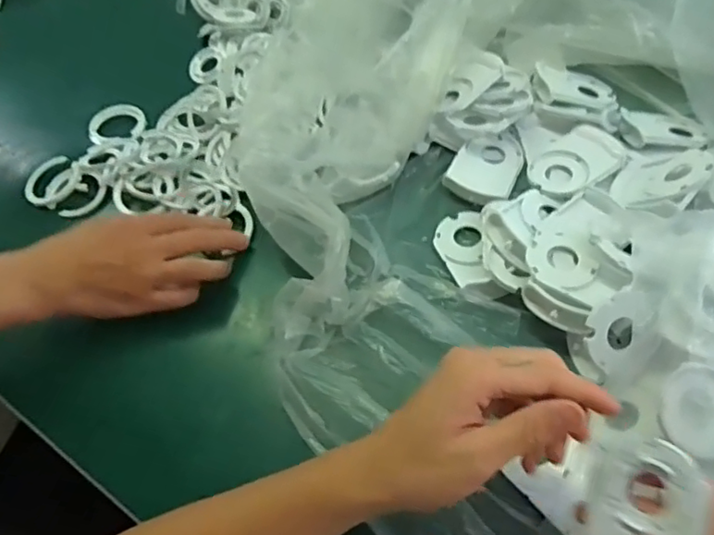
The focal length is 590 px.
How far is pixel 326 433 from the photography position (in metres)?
0.405

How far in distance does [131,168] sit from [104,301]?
0.525 feet

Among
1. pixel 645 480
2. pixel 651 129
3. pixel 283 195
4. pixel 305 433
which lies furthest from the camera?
pixel 651 129

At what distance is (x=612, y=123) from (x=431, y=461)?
390 millimetres

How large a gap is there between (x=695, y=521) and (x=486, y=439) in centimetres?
10.3

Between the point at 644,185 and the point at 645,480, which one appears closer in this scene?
the point at 645,480

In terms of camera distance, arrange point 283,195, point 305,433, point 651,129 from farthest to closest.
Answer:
point 651,129, point 283,195, point 305,433

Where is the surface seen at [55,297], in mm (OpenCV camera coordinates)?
(-200, 20, 431)

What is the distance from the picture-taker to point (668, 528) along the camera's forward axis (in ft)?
0.869

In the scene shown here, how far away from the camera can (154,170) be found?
0.563 metres

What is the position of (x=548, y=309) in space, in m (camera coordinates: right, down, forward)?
(0.141, 0.030, 0.413)

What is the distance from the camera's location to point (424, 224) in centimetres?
51.2

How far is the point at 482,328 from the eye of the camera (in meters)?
0.438

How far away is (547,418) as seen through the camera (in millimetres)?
275

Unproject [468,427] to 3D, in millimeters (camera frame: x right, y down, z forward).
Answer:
(56, 78, 284)

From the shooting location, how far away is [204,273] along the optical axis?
0.479 meters

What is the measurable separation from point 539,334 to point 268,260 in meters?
0.234

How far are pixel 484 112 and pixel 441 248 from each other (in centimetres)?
14.5

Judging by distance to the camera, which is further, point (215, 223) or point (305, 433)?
point (215, 223)

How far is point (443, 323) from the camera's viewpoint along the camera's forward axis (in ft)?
1.388

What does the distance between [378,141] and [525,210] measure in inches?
5.74

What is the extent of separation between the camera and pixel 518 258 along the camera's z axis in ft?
1.464

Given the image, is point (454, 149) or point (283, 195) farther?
point (454, 149)
